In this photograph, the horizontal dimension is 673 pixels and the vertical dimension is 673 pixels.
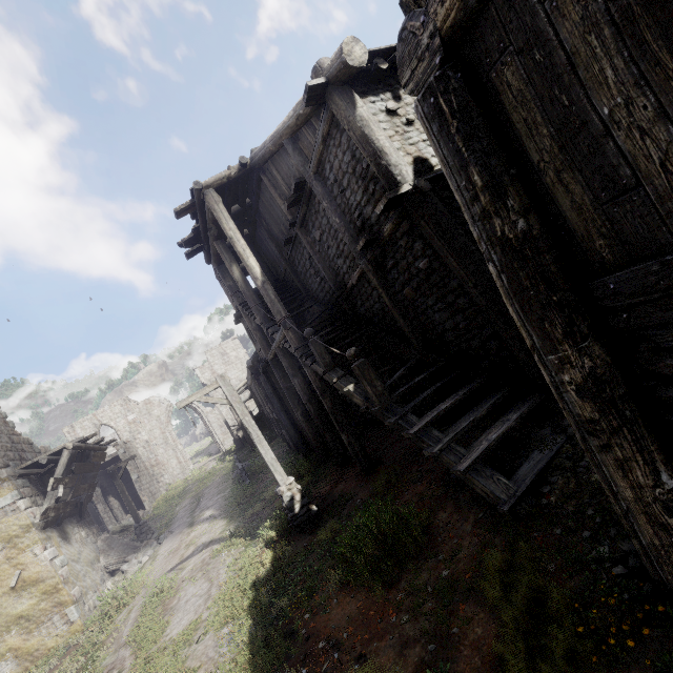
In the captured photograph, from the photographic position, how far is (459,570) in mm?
4562

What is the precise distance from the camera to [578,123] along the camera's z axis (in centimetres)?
215

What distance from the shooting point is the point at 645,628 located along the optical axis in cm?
261

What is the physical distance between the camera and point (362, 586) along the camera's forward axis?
18.0 ft

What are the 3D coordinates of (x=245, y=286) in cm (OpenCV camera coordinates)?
(-345, -190, 1277)

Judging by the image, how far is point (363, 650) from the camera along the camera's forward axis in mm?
4297

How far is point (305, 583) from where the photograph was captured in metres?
6.59

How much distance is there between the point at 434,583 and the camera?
462 cm

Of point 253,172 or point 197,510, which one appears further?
point 197,510

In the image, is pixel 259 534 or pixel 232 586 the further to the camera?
pixel 259 534

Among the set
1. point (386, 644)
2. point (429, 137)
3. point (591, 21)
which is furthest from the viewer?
point (386, 644)

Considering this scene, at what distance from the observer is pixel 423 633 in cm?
398

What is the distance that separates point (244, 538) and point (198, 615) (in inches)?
132

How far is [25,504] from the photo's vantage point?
12.5m

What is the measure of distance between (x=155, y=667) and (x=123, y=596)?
21.8 ft

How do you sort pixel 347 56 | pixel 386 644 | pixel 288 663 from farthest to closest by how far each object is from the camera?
pixel 347 56 → pixel 288 663 → pixel 386 644

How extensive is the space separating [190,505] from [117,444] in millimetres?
13156

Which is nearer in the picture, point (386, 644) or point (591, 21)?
point (591, 21)

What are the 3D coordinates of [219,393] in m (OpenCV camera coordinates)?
(-13.37, 6.54, 38.38)

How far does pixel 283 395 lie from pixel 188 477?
2334 centimetres

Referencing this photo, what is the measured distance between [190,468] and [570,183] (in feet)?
131

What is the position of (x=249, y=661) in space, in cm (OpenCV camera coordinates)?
(-136, 512, 529)

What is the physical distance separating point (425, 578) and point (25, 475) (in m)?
16.5
